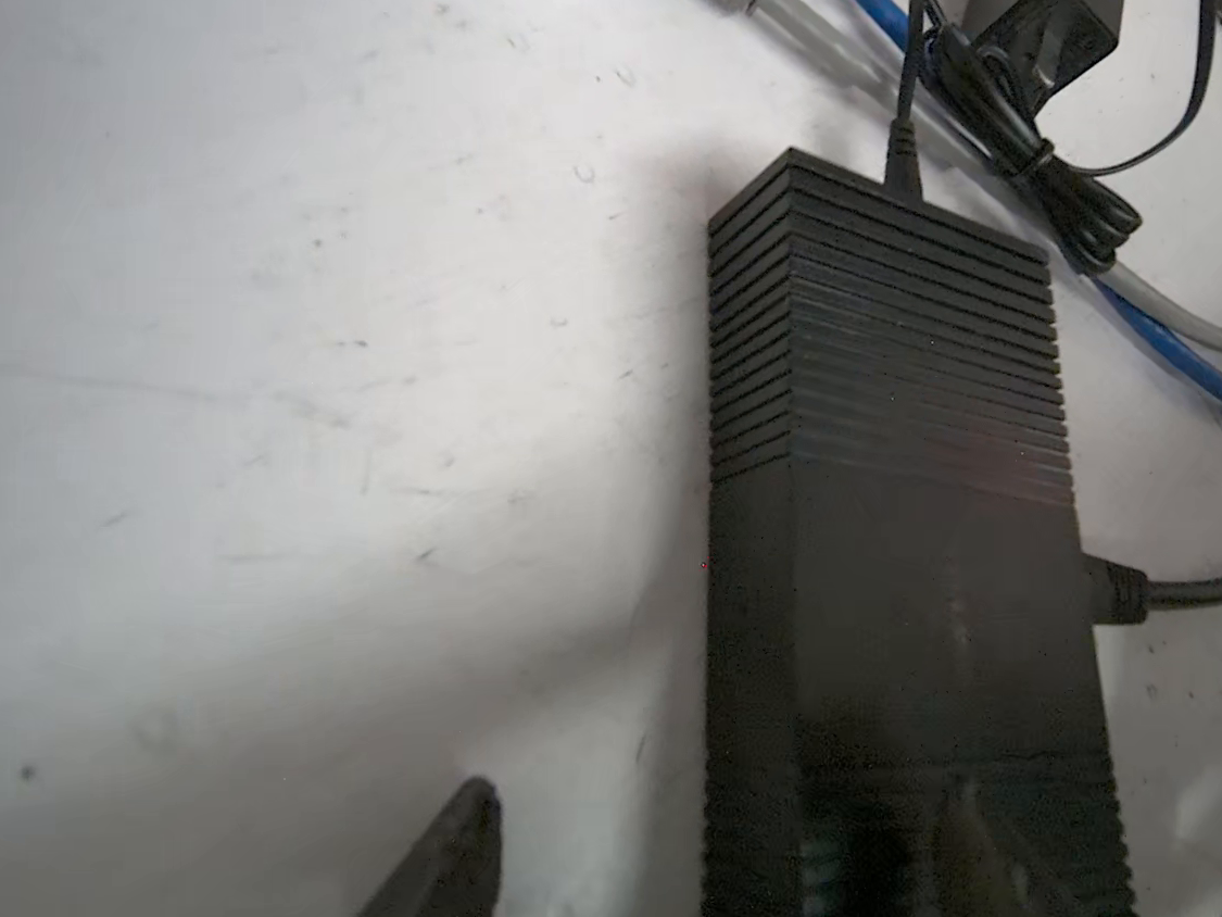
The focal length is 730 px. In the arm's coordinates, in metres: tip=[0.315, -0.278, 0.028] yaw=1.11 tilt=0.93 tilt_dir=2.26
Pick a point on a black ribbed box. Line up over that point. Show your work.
Black ribbed box: at (901, 610)
Going straight down, the gripper lands at: (645, 799)
Error right in the picture: about 0.030 m
Error up in the picture: about 0.024 m
Picture right, in the arm's axes = (cos(yaw), sin(yaw)) = (cos(1.11), sin(1.11)) = (0.445, 0.896)
Picture up, in the arm's axes = (-sin(yaw), cos(yaw)) = (-0.896, 0.445)
Move = error right * picture right + error up * picture up = 0.030 * (0.445, 0.896) + 0.024 * (-0.896, 0.445) = (-0.008, 0.038) m
Target = tip + move = (0.315, -0.278) + (-0.008, 0.038) = (0.307, -0.240) m
Distance to move = sqrt((-0.008)^2 + 0.038^2) = 0.039 m
Lined up before moving (within 0.02 m)? 0.039 >= 0.02, so no
